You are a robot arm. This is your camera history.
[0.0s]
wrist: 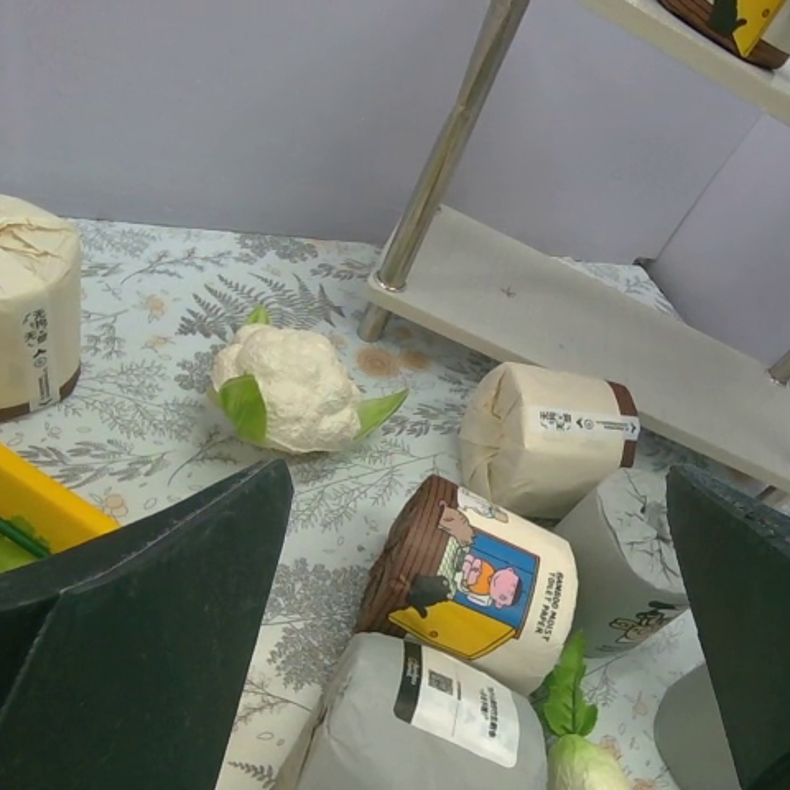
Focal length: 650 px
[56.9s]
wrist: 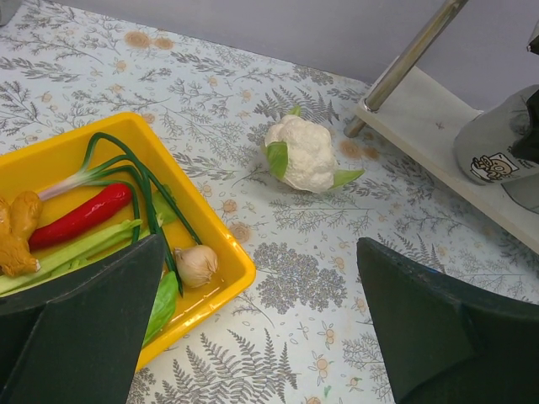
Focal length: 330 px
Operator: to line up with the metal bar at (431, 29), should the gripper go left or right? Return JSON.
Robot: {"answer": "right"}
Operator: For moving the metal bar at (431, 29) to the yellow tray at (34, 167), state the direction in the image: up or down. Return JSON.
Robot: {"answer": "down"}
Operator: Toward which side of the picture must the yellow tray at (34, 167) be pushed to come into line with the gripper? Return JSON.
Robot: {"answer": "right"}
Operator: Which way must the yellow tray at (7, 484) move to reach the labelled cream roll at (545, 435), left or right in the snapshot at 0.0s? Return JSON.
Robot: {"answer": "right"}
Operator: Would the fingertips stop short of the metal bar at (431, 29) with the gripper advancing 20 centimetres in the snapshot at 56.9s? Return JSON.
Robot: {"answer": true}
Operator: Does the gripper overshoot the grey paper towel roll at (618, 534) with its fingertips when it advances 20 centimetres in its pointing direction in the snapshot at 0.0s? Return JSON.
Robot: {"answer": true}
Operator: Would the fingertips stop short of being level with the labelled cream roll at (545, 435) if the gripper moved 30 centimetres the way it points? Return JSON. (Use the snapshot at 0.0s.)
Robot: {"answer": false}
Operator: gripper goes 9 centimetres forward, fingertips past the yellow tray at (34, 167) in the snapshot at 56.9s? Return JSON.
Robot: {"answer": false}
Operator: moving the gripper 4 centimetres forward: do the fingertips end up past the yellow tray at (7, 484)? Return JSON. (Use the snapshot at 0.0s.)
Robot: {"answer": false}
